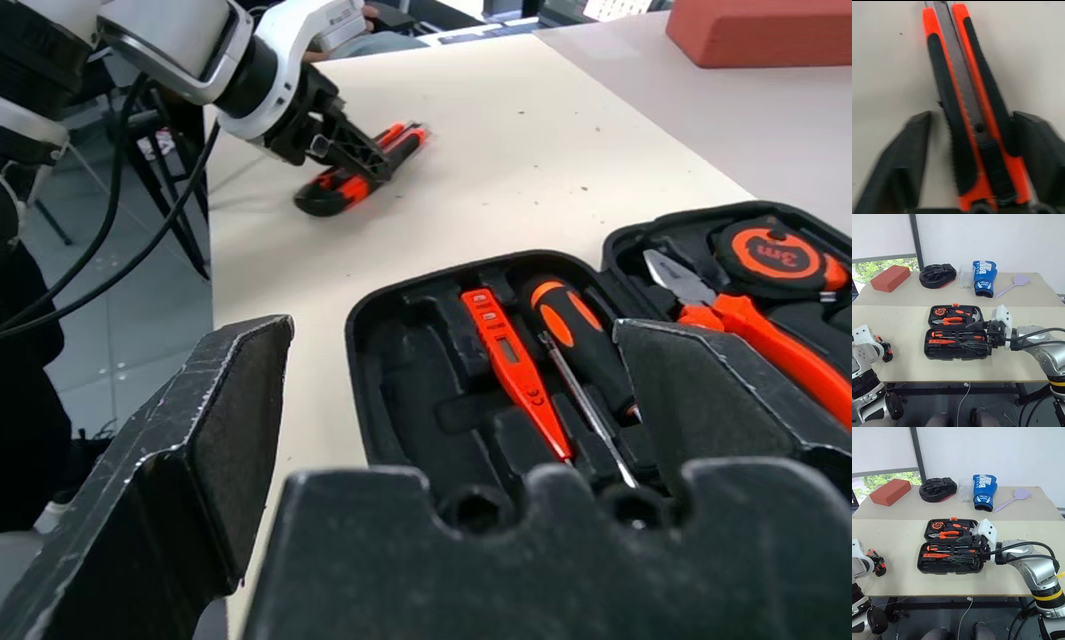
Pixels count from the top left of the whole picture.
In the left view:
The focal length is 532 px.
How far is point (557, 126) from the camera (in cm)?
46.7
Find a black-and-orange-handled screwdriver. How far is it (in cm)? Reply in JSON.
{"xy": [579, 334], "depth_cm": 26.0}
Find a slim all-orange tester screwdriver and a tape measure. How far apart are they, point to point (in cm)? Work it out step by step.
Slim all-orange tester screwdriver: pixel (498, 351), depth ≈ 25.7 cm
Tape measure: pixel (772, 249), depth ≈ 29.2 cm
Offset in the image plane ≈ 16.6 cm
Depth offset = 29.2 - 25.7 = 3.5 cm
Straight-line distance = √(offset in the image plane² + depth offset²) = √(16.6² + 3.5²) = 17.0 cm
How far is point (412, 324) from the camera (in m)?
0.288
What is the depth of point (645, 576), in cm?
4.2
